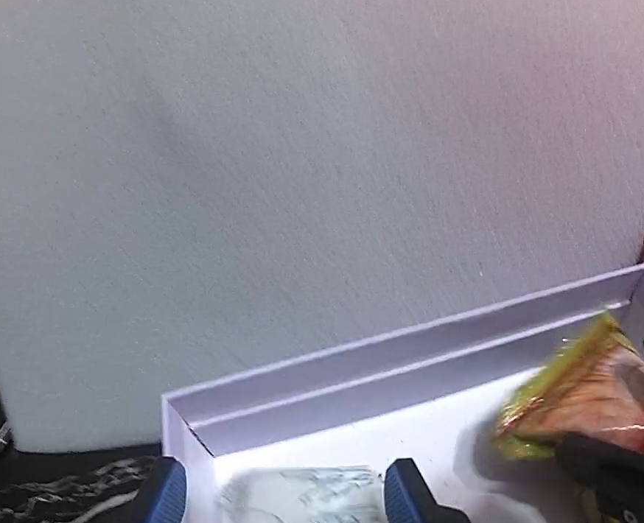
What is the direct line distance between the surface at (9, 13) and the surface at (615, 113)? Use inches. Round it. Digits only. -> 10
How far from the camera would you say the surface at (270, 44) is? Use inches. Round it. Digits only. -> 6
Tell me the distance between the surface at (158, 348) and the surface at (56, 394). Use inches. Round it. Digits only. -> 3
I'd like the distance from the camera to the surface at (290, 173). Use inches. Round it. Digits only. -> 6
